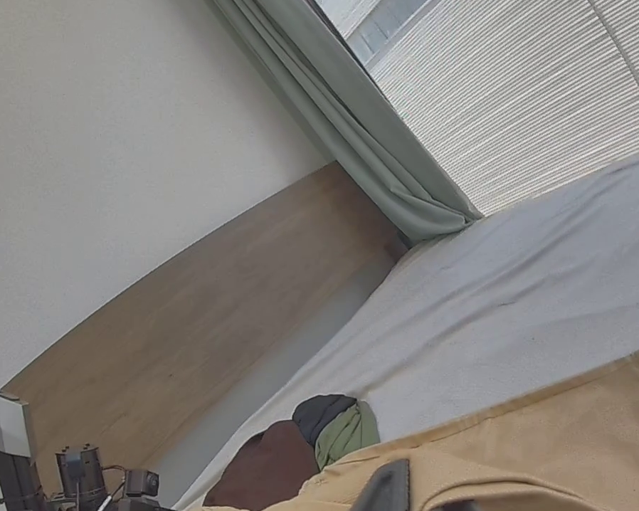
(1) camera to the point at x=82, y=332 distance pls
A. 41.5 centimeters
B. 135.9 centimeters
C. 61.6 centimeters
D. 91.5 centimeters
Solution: D.
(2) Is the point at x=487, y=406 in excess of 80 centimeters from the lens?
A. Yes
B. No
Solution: B.
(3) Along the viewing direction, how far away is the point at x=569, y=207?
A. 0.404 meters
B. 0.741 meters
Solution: B.
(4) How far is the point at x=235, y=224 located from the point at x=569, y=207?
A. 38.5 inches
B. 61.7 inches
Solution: A.
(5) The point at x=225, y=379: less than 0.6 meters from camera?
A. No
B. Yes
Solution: A.
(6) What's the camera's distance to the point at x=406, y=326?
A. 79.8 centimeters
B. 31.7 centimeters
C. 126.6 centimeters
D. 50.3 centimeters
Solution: A.
